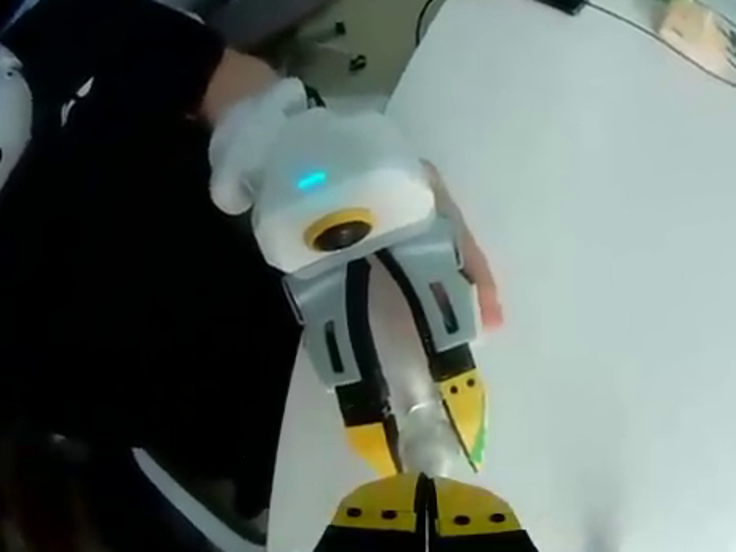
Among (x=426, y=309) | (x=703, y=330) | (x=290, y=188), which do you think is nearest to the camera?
(x=290, y=188)

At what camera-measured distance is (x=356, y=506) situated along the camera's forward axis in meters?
0.08

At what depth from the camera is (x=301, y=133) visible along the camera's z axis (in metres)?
0.12

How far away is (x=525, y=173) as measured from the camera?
23.6cm

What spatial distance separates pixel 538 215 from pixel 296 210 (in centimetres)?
19.1

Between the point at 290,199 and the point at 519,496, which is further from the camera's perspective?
the point at 519,496

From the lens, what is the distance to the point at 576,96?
9.47 inches

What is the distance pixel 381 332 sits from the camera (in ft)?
0.77

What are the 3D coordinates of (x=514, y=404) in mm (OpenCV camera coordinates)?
(99, 88, 207)

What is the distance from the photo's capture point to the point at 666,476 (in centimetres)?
16.2

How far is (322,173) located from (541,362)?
0.19m

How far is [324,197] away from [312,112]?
0.134 feet

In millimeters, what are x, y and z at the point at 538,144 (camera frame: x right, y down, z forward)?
(132, -112, 239)

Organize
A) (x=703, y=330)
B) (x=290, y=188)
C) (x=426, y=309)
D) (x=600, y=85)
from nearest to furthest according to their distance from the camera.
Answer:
1. (x=290, y=188)
2. (x=426, y=309)
3. (x=703, y=330)
4. (x=600, y=85)

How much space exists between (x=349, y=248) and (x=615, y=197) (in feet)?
0.72

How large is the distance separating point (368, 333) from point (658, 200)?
0.27 metres

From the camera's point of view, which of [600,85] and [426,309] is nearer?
[426,309]

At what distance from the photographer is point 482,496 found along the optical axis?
0.254 ft

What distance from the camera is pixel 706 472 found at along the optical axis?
14.9 cm

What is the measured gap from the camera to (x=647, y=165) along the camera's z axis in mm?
216

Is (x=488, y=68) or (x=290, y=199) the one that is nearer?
(x=290, y=199)

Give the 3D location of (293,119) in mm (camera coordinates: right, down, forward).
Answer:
(-31, -61, 121)

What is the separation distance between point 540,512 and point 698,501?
0.18m
